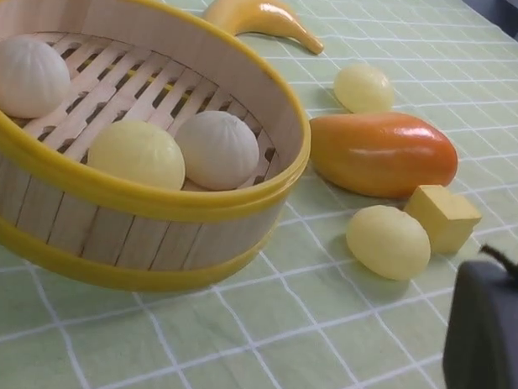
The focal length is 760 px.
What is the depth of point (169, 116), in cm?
49.8
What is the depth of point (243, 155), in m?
0.437
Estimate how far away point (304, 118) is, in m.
0.483
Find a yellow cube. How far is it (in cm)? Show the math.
Position in the image: (446, 215)
Opposite edges: (411, 197), (466, 238)
Size in the image = sqrt((466 - 411)**2 + (238 - 197)**2) = 69 px
True size ~ 4.8 cm
Depth = focal length * true size / size in the image = 760 * 4.8 / 69 = 52.9 cm
